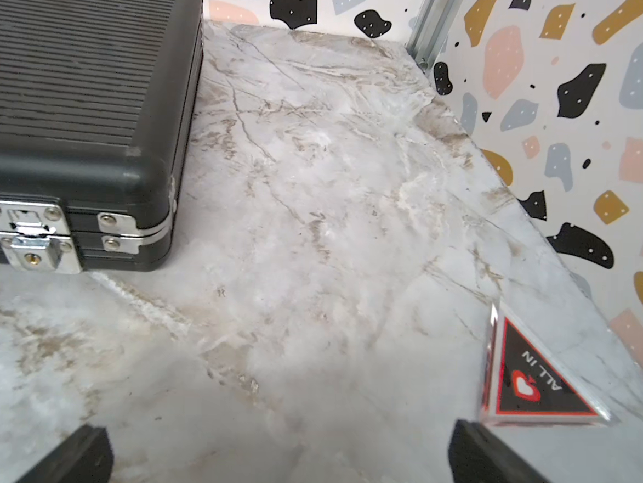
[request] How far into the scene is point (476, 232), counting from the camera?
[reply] 26.0 centimeters
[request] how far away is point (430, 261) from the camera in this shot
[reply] 23.3 centimeters
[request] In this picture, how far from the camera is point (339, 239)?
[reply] 22.4 centimeters
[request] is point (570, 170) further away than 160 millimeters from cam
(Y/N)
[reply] Y
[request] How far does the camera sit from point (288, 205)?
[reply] 22.9 centimeters
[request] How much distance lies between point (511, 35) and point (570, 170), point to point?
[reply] 14.2 centimeters
